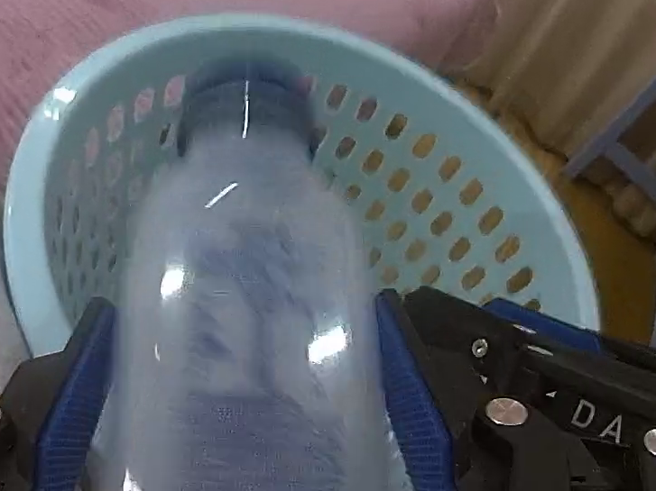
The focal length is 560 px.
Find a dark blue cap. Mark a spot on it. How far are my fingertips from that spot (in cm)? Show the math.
Where the fingertips would meet: pixel (246, 316), depth ≈ 13.1 cm
Dark blue cap: pixel (248, 95), depth ≈ 14.8 cm
Ahead = object depth - fingertip depth = 14.8 - 13.1 = 1.7 cm
Right of the fingertips ≈ 0.0 cm
Down from the fingertips ≈ -5.5 cm
Distance = √(ahead² + right² + down²) = √(1.7² + 0.0² + (-5.5)²) = 5.8 cm
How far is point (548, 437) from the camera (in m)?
0.069
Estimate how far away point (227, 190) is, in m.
0.124
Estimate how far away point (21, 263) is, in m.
0.157
